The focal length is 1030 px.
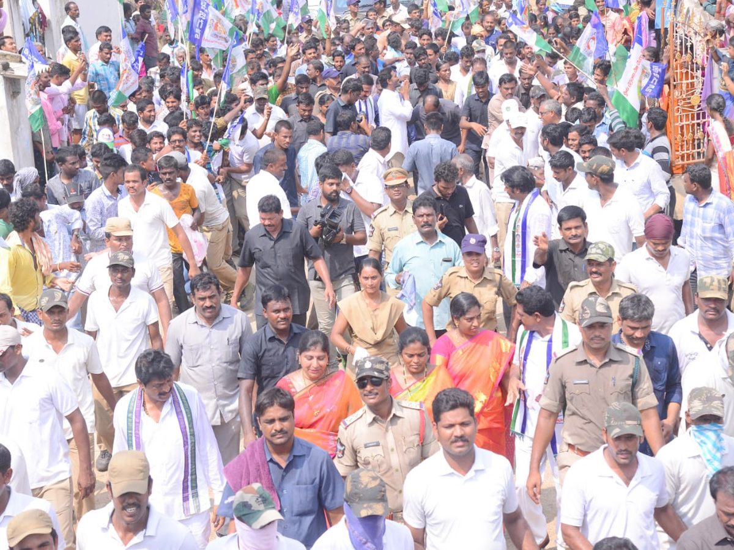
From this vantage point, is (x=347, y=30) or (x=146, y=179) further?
(x=347, y=30)

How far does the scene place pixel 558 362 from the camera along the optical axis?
6035mm

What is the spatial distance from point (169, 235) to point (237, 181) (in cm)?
258

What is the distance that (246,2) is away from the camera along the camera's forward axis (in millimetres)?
18031

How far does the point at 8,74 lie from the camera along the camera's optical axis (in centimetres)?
1329

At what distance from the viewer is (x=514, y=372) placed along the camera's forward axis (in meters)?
6.74

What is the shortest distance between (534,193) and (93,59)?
36.3 feet

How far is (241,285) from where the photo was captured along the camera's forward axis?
875cm

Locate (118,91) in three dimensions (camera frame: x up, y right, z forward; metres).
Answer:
(2.45, -3.31, 13.78)

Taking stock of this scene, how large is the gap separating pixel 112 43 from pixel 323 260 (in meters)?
14.7

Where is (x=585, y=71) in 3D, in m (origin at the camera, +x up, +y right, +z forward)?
(2.75, 2.94, 13.94)

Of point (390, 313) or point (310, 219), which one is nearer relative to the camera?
point (390, 313)

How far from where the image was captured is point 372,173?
1038 cm

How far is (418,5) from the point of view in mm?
26297

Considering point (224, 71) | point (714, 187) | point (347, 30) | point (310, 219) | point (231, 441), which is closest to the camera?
point (231, 441)

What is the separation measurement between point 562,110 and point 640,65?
1.28 metres

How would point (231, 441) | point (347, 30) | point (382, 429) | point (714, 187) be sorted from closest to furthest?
point (382, 429), point (231, 441), point (714, 187), point (347, 30)

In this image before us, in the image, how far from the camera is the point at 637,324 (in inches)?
246

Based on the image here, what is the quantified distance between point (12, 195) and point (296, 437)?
617 cm

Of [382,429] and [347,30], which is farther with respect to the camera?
[347,30]

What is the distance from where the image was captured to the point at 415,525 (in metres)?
5.15

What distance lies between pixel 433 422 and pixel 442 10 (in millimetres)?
17205

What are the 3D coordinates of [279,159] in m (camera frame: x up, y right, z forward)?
(1.15, -0.87, 10.27)
